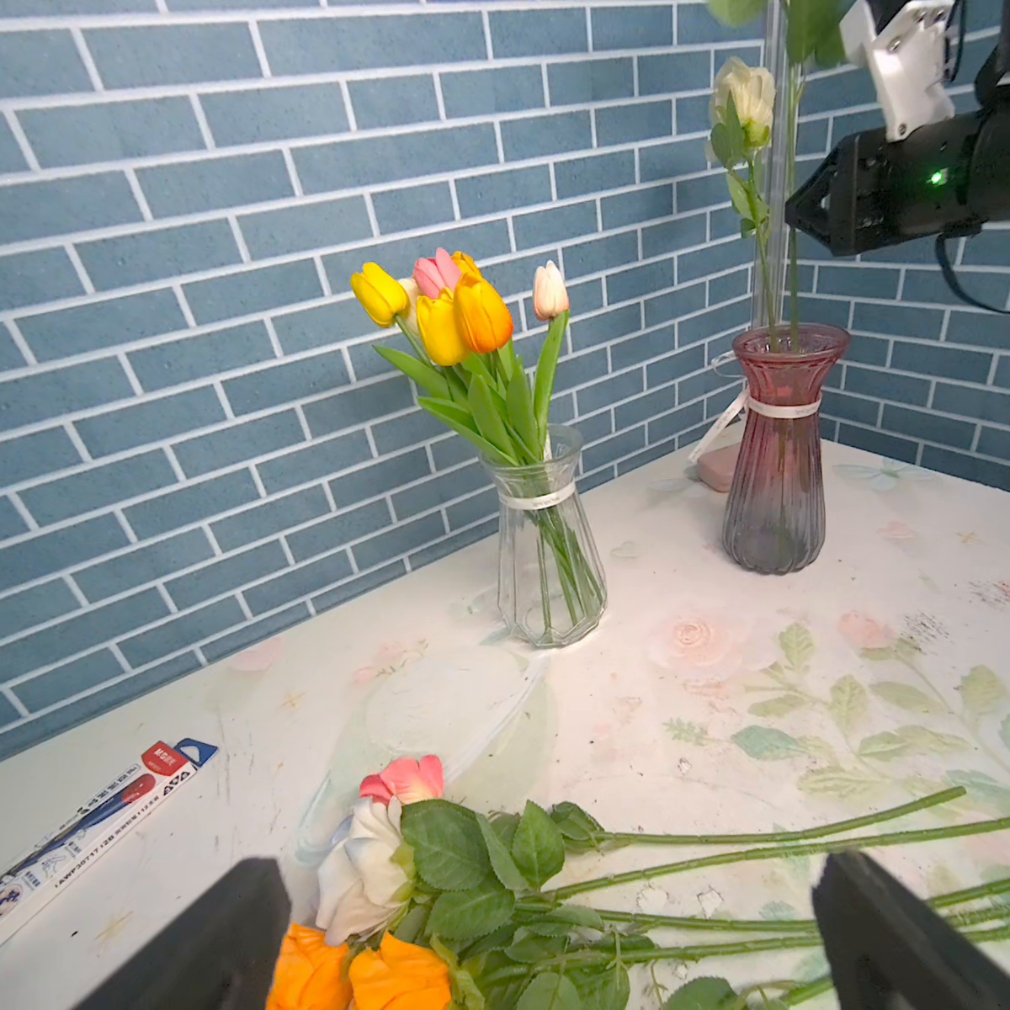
> For my lab report, what is the width of the white rose at <362, 878>?
Around 4.8 cm.
> Can you tell how far the white rose at <362, 878> is from the camera?
Around 31.9 cm.
